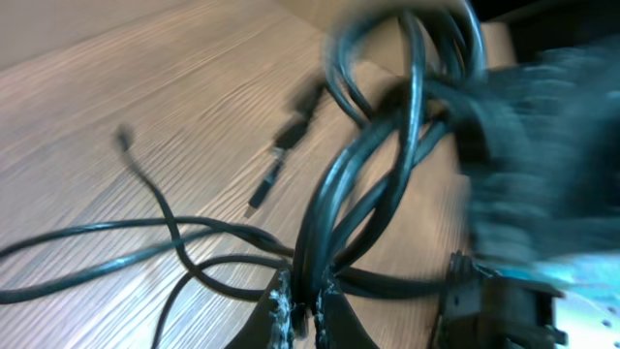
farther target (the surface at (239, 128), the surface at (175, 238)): the surface at (239, 128)
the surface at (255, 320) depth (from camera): 6 cm
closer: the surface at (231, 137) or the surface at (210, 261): the surface at (210, 261)
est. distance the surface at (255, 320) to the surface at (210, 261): 37 cm
